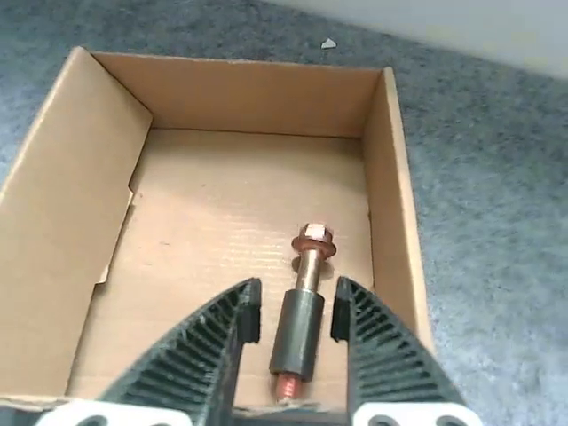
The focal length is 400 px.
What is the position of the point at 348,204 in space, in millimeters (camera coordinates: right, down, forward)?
(29, -5, 212)

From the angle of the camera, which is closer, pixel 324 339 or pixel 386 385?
pixel 386 385

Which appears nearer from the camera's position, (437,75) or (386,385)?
(386,385)

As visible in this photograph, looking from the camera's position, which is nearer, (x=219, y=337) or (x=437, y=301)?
(x=219, y=337)

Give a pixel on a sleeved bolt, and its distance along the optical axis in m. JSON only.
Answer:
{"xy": [300, 333], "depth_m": 0.159}

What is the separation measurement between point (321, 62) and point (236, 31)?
70 millimetres

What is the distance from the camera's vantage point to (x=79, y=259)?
17.2cm

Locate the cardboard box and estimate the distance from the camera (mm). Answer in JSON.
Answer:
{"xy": [222, 98], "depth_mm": 214}

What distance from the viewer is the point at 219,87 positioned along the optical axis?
20.8 cm

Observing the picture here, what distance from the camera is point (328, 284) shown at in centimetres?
18.7

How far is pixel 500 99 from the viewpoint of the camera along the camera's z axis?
263 millimetres

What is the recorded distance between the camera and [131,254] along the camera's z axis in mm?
193

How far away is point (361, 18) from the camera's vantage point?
30.2 cm

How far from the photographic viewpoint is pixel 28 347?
146 mm

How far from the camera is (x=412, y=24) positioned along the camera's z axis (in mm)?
291

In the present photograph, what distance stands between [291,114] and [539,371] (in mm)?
169

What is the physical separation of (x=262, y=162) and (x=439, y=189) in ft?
0.327

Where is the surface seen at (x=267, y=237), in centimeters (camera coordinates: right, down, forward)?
(-1.3, 1.2, 20.0)

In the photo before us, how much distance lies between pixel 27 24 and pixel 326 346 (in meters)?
0.317
